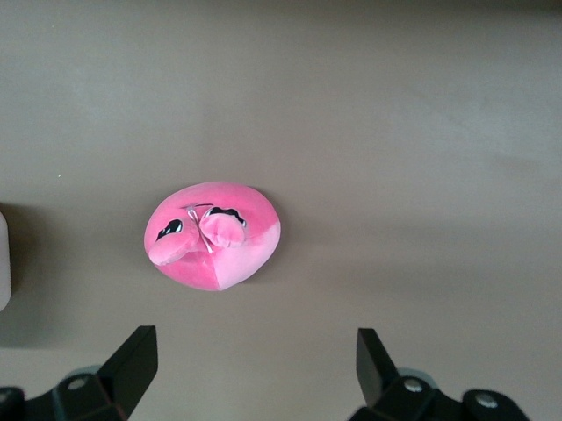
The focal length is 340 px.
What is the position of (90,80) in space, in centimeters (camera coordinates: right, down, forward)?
(-29.0, -19.8, 50.6)

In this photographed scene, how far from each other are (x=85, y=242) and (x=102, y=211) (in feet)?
0.199

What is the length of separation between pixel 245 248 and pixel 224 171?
154 millimetres

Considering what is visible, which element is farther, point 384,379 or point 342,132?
point 342,132

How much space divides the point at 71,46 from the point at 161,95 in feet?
0.478

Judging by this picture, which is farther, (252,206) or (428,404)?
(252,206)

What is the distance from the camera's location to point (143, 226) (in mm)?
547

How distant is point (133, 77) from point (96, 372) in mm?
495

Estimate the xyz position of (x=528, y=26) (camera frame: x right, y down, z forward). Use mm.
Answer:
(361, -274, 497)

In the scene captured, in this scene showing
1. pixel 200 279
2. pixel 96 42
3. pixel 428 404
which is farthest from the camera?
pixel 96 42

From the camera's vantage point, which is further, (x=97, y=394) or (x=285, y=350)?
(x=285, y=350)

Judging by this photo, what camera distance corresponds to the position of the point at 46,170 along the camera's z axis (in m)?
0.530

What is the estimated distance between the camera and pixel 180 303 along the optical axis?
572mm

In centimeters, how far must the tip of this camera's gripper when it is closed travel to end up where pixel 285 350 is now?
46.3

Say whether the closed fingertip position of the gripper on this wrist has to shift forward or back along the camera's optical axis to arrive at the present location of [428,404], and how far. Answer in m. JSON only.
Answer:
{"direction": "back", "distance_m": 0.066}

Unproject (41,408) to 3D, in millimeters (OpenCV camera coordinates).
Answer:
(-72, 59, 101)

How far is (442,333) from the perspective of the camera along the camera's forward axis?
0.584 m

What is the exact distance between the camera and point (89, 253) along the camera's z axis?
0.555 meters

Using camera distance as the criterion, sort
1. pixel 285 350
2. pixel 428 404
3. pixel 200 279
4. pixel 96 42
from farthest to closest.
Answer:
pixel 285 350 > pixel 96 42 > pixel 200 279 > pixel 428 404

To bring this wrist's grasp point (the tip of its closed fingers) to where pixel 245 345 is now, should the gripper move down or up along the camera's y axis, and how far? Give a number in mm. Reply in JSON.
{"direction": "down", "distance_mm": 171}

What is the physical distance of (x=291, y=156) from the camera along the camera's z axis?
0.529 meters

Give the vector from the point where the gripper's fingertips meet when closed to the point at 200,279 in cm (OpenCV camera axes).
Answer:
(-9.5, 2.7, 27.1)

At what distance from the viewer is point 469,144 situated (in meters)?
0.527

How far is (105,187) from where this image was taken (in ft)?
1.756

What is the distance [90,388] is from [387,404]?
9.0cm

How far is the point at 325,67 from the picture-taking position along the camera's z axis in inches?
19.90

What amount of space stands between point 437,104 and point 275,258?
349 millimetres
